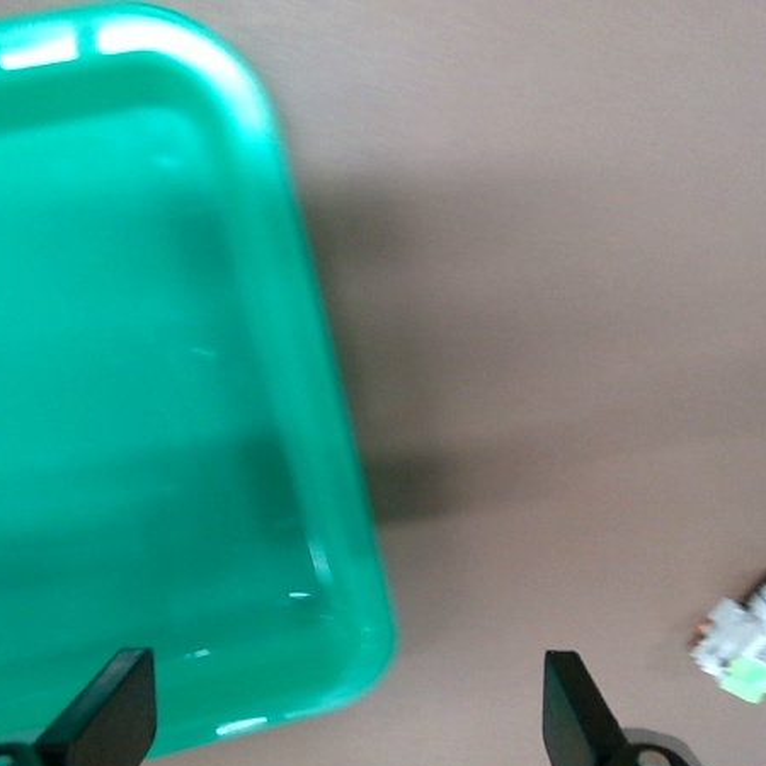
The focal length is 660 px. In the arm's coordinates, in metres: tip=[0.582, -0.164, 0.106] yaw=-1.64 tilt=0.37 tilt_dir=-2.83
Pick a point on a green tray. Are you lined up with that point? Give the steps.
Green tray: at (99, 446)
Where the gripper would land: (330, 491)
Gap right in the picture ~ -0.086 m
Gap up in the picture ~ 0.012 m
Picture right, in the arm's axes = (cos(yaw), sin(yaw)) = (cos(-1.64), sin(-1.64)) = (-0.069, -0.998)
Picture up, in the arm's axes = (-sin(yaw), cos(yaw)) = (0.998, -0.069)
Move = gap right * picture right + gap up * picture up = -0.086 * (-0.069, -0.998) + 0.012 * (0.998, -0.069) = (0.018, 0.085) m
Target = tip + move = (0.582, -0.164) + (0.018, 0.085) = (0.600, -0.079) m
Length of the move = sqrt(0.018**2 + 0.085**2) = 0.087 m
Lined up (within 0.02 m)? 0.087 >= 0.02, so no
